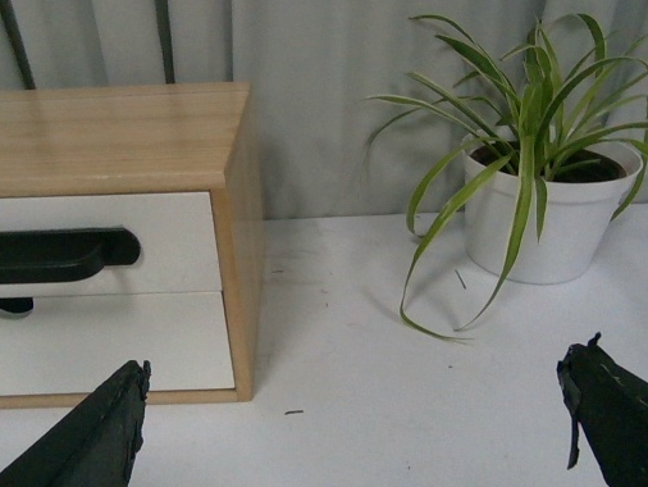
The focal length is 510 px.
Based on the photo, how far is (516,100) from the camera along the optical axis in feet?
1.765

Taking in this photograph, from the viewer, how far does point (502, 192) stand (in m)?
0.532

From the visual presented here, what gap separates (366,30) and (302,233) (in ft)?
0.864

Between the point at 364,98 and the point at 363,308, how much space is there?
0.846 ft

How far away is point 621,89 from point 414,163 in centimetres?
24.3

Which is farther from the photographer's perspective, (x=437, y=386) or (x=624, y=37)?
(x=624, y=37)

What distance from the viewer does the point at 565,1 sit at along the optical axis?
0.562 meters

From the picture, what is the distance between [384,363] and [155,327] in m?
0.212

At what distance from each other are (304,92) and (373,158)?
4.96 inches

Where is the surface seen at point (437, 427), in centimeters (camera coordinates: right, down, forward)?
(9.0, 14.7, 41.1)

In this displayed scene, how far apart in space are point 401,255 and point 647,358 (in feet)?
0.882

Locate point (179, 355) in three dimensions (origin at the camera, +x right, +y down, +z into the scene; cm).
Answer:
(-11.4, 8.8, 39.5)

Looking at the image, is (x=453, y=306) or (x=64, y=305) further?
(x=453, y=306)

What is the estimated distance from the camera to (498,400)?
437mm

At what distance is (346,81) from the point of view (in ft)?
2.008

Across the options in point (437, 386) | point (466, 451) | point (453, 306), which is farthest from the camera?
point (453, 306)

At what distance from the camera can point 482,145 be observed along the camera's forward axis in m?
0.570

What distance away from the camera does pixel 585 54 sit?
0.593 meters

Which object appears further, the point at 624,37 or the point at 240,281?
the point at 624,37

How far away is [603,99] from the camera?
610 mm

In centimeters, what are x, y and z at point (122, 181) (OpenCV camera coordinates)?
(-12.8, -4.0, 31.7)

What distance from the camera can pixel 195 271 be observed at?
0.354m

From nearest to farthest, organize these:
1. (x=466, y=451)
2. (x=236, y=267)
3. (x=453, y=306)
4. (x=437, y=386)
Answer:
(x=236, y=267), (x=466, y=451), (x=437, y=386), (x=453, y=306)
